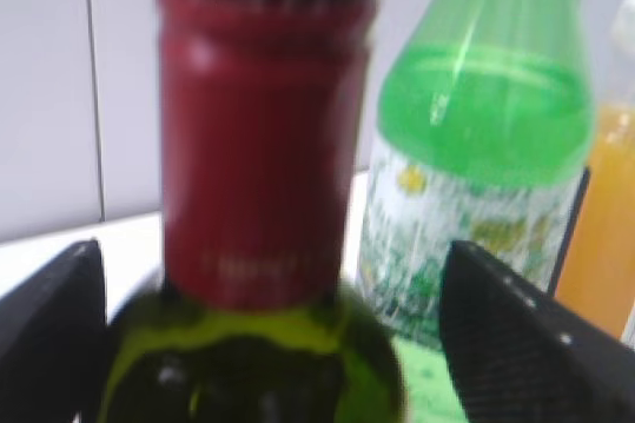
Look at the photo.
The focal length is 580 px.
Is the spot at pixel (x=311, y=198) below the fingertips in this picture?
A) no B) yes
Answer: A
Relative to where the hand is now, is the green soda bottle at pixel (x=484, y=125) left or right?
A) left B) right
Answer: B
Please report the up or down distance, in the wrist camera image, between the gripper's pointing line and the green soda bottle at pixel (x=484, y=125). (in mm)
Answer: up by 18 mm
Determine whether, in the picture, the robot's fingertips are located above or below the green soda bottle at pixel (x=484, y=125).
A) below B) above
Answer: A
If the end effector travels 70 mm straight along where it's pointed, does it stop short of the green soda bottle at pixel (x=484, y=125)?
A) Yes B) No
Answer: B
